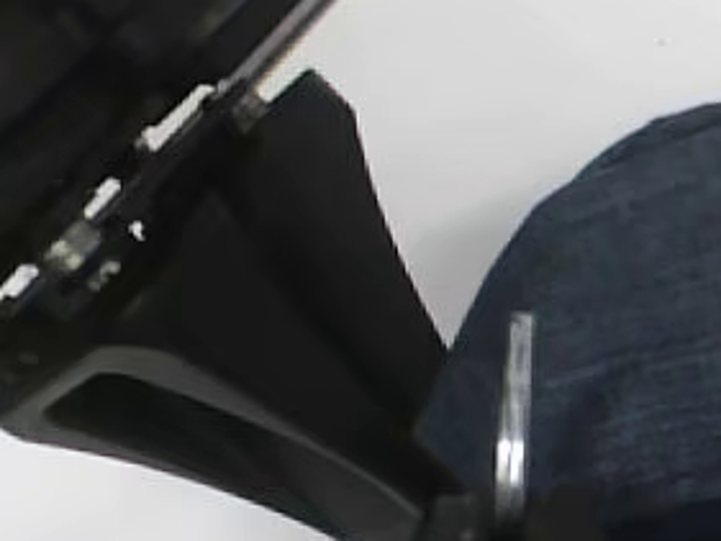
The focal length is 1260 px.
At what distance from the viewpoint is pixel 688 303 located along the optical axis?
15.0 centimetres

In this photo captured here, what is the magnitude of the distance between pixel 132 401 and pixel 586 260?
0.082 metres

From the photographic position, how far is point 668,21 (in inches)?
17.55

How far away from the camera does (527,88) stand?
43.1 centimetres

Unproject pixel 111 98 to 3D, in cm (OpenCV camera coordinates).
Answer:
(-3.2, -2.2, 17.1)

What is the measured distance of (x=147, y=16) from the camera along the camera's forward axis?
16.9 centimetres

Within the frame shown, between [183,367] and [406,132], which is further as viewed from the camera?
[406,132]

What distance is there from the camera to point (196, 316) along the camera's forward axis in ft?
0.589

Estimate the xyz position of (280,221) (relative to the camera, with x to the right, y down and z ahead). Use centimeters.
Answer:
(-1.2, -0.7, 19.3)

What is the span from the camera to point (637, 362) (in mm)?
150

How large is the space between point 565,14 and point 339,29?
0.081 metres

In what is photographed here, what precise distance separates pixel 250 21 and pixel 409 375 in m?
0.060

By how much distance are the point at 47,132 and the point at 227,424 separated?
6.2 cm

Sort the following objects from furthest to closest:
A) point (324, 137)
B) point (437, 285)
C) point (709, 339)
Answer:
point (437, 285) > point (324, 137) > point (709, 339)

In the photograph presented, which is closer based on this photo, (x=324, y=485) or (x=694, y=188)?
(x=694, y=188)

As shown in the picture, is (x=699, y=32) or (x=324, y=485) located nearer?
(x=324, y=485)

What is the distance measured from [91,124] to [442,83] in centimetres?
27.8

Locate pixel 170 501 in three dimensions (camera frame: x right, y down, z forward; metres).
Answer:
(-0.051, 0.063, 0.348)

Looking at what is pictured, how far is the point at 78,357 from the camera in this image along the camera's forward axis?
17.6cm

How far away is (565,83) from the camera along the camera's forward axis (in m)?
0.431

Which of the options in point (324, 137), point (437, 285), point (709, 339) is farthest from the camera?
point (437, 285)

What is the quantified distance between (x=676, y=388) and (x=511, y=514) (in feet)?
0.149

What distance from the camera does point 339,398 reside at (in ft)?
0.625
